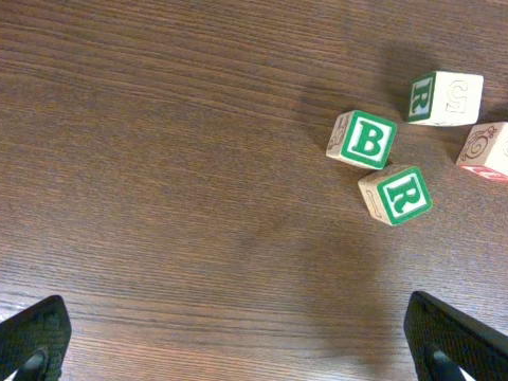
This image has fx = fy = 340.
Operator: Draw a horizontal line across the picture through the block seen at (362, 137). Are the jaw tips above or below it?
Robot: Below
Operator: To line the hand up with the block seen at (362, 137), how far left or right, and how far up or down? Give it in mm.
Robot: Right: 76 millimeters and up: 9 millimeters
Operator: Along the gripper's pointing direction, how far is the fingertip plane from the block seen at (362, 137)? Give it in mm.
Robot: Approximately 135 millimeters
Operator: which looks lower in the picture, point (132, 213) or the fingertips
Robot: The fingertips
